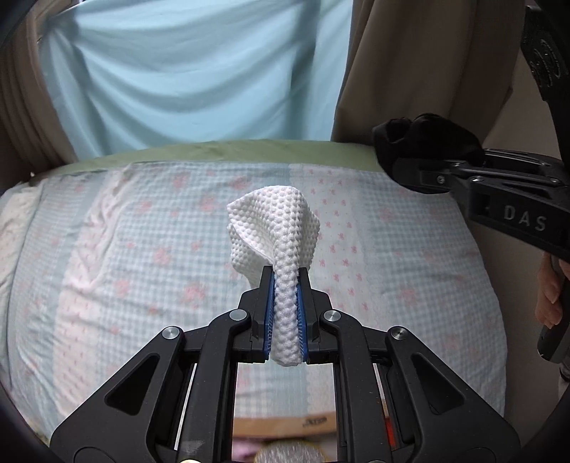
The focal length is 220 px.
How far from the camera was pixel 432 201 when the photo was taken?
54.1cm

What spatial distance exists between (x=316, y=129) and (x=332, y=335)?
0.890 m

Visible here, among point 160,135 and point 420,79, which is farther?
point 160,135

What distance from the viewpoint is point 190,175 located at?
1.730ft

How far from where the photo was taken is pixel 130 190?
1.618 feet

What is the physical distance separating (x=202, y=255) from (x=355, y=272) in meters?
0.309

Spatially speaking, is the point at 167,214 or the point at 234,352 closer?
the point at 234,352

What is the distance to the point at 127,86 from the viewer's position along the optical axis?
1.877ft

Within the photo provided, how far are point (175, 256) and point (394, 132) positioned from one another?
0.433m

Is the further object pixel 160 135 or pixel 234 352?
pixel 160 135

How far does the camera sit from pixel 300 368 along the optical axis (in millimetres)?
312

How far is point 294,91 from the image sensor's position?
0.719m

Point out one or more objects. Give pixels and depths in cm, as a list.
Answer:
- black sock (423, 139): 11.0 cm
- white waffle-textured cloth (274, 224): 10.9 cm

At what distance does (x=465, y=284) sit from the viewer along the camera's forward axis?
0.395m

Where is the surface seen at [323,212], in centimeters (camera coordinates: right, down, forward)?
(8.7, -1.4, 49.6)

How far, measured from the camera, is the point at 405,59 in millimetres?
415

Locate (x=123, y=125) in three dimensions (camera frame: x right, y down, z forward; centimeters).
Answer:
(-71.7, -40.8, 71.1)

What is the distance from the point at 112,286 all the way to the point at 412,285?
2.134 ft
